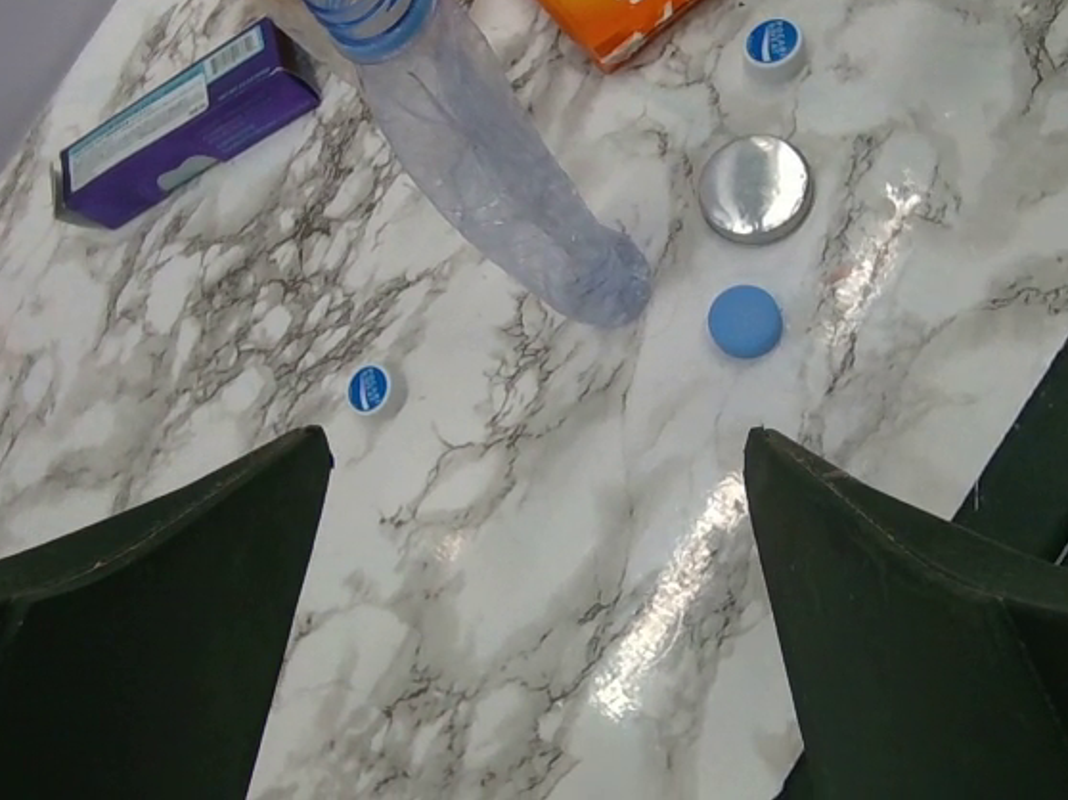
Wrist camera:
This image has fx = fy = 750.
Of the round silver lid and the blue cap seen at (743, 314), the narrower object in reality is the blue cap.
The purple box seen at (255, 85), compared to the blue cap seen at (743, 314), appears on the left side in the image.
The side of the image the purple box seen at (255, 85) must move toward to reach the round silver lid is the right.
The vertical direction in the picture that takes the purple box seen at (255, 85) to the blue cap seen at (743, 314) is down.
